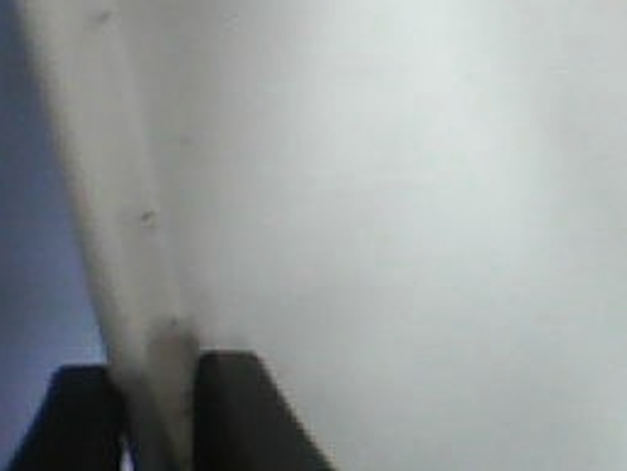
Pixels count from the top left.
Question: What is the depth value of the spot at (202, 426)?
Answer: About 0.102 m.

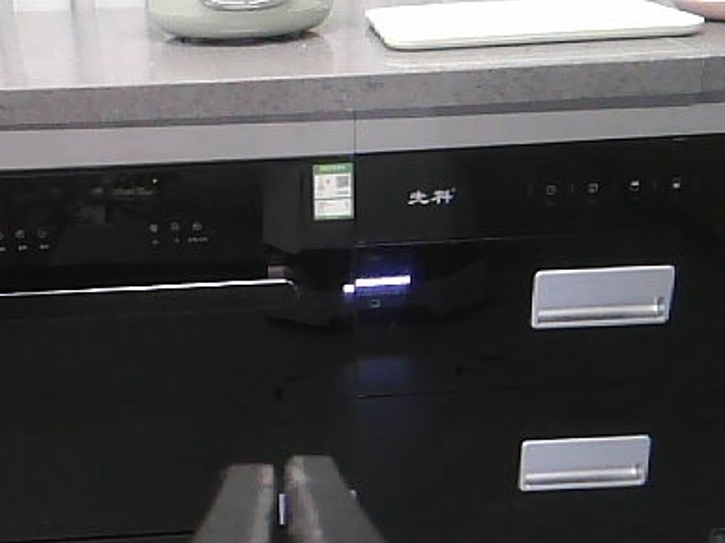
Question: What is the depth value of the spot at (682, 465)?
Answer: About 1.252 m.

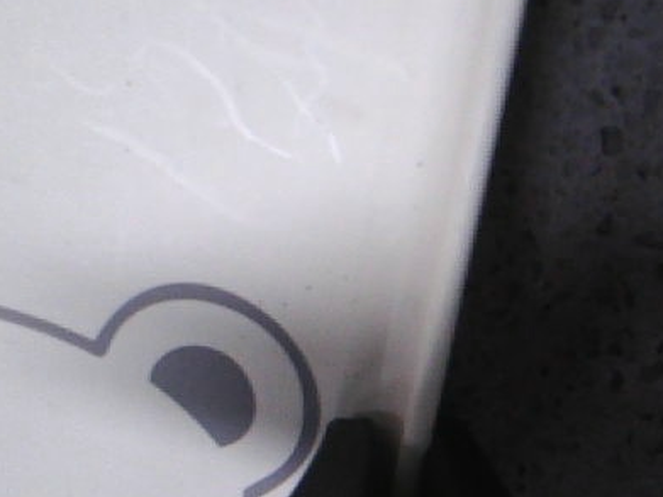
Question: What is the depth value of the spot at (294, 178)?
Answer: About 0.120 m.

